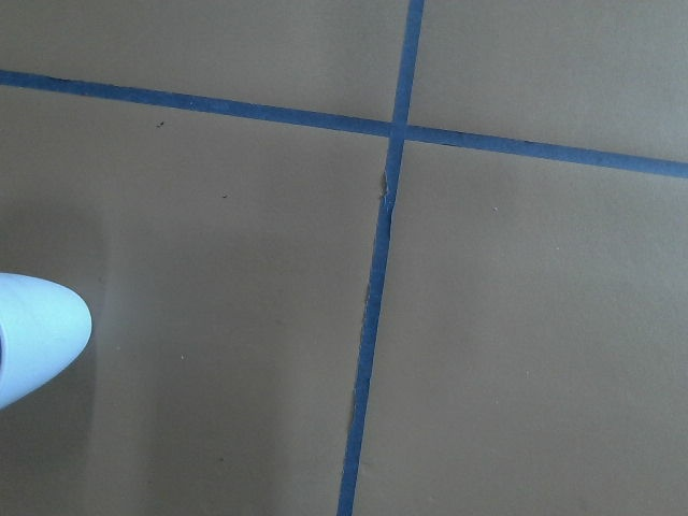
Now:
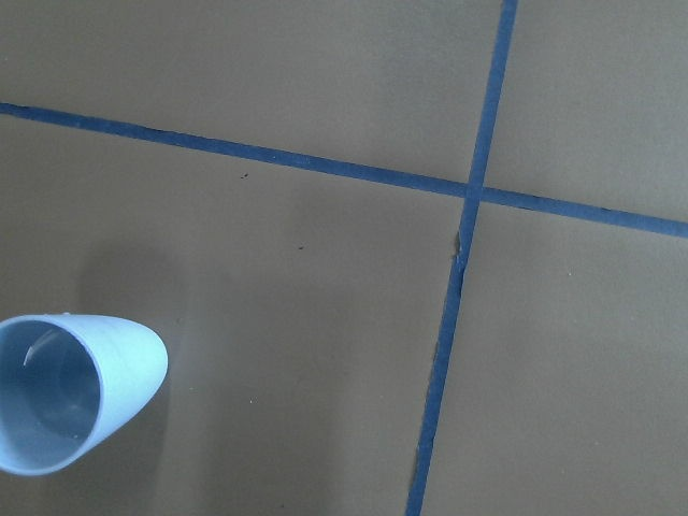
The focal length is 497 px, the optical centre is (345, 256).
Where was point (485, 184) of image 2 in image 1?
[409, 122]
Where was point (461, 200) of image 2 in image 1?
[386, 140]
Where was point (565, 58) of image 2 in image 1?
out of view
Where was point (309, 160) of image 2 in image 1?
[227, 105]
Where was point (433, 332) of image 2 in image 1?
[364, 275]
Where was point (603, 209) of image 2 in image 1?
[526, 142]
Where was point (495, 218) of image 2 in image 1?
[420, 157]
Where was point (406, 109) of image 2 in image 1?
[326, 47]
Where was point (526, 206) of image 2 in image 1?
[450, 143]
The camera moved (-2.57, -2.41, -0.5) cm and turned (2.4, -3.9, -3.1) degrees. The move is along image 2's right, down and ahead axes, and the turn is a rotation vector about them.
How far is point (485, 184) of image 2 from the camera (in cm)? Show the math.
Match in image 1: (409, 122)
Lens distortion: small
Corrected for the turn = (409, 122) rotated by (-2.4, 3.9, 3.1) degrees = (450, 147)
Parallax in y = 147 - 184 = -37 px
Pixels from centre = 147 - 256 = -109 px
Depth = (focal length · move down - pixels from centre · move ahead) / parallax = (497 · (-2.41) - (-109) · (-0.5)) / (-37) = (-1197.77 - 54.5) / (-37) = -1252.27 / (-37) = 33.8 cm
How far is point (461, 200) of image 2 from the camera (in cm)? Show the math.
Match in image 1: (386, 140)
Lens distortion: small
Corrected for the turn = (386, 140) rotated by (-2.4, 3.9, 3.1) degrees = (425, 164)
Parallax in x = 425 - 461 = -36 px
Pixels from centre = 425 - 345 = 80 px
Depth = (focal length · move right - pixels from centre · move ahead) / parallax = (497 · (-2.57) - 80 · (-0.5)) / (-36) = (-1277.29 - (-40)) / (-36) = -1237.29 / (-36) = 34.4 cm
